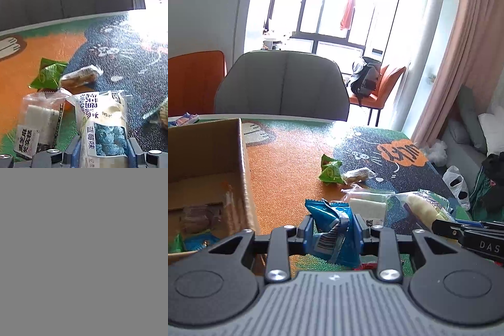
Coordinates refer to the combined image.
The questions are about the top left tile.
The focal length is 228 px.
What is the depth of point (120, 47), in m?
0.390
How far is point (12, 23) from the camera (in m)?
0.693
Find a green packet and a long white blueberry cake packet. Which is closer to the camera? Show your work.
Green packet: pixel (48, 73), depth ≈ 32.6 cm
Long white blueberry cake packet: pixel (105, 127), depth ≈ 13.4 cm
Comparison: 13.4 < 32.6
Closer to the camera: long white blueberry cake packet
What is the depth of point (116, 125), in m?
0.134
